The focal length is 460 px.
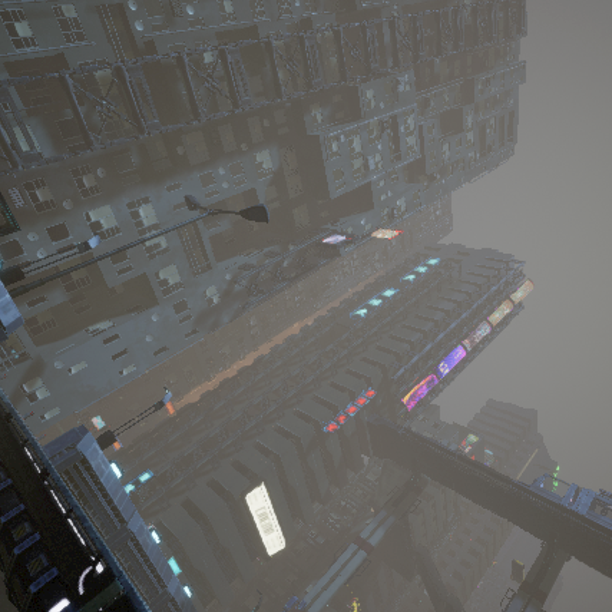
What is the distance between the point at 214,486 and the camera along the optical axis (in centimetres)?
4673

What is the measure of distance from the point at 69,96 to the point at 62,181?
18.2ft

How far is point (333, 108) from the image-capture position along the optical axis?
4379 cm

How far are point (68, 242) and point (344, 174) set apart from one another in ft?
81.7

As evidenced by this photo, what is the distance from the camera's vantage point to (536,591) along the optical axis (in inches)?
1576

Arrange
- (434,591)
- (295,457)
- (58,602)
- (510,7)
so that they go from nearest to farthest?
(58,602), (295,457), (434,591), (510,7)

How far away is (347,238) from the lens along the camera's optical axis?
1701 inches

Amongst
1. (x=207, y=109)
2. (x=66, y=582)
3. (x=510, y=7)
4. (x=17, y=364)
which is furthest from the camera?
(x=510, y=7)

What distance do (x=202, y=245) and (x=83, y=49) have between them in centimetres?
1570

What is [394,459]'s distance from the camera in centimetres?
5572

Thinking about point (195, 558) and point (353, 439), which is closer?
point (195, 558)

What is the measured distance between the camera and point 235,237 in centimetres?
4695

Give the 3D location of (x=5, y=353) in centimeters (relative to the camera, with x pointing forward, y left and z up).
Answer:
(3158, 1983, -317)

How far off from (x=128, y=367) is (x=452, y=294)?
4884 centimetres

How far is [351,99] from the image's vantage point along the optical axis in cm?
4442

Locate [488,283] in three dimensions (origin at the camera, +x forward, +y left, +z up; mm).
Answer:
(70474, -28762, 3559)

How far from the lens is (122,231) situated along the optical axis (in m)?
34.9

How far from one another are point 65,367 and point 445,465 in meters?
37.9

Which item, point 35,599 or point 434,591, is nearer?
point 35,599

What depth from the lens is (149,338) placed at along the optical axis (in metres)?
38.1

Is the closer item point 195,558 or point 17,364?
point 17,364

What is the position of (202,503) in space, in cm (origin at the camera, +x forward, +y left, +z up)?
(4450, 979, -1912)

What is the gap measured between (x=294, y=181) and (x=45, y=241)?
72.9 ft
